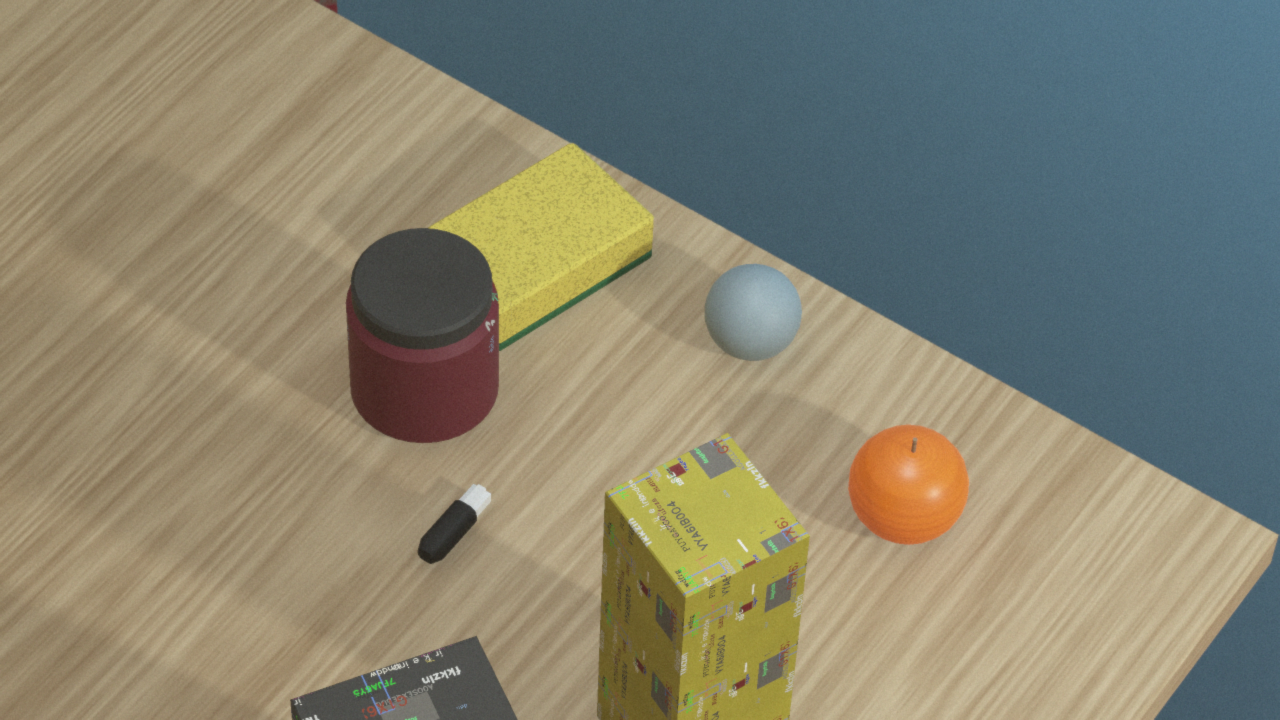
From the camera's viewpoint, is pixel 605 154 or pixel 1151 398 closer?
pixel 1151 398

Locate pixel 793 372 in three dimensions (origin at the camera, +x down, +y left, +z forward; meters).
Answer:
(0.007, -0.085, 2.001)

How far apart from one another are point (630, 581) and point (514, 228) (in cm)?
34.8

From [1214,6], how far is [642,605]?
691mm

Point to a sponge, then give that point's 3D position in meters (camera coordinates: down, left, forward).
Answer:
(553, 237), at (-0.068, 0.048, 2.012)

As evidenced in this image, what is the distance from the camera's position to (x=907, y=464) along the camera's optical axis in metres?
1.891

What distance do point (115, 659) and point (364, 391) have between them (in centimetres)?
19.9

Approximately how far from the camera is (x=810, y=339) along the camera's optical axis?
2.016 m

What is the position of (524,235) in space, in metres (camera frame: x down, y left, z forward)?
(-0.069, 0.064, 2.012)

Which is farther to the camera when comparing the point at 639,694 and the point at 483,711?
the point at 639,694

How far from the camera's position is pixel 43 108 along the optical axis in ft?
6.917

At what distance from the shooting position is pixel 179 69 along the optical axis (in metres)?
2.131

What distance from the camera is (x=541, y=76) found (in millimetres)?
2696

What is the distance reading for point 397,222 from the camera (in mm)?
2061

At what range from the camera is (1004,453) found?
1970 mm

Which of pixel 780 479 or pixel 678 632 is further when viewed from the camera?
pixel 780 479

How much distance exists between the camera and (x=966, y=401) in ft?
6.535

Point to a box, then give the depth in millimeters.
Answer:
[699, 592], 1671 millimeters

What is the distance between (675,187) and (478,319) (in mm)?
796
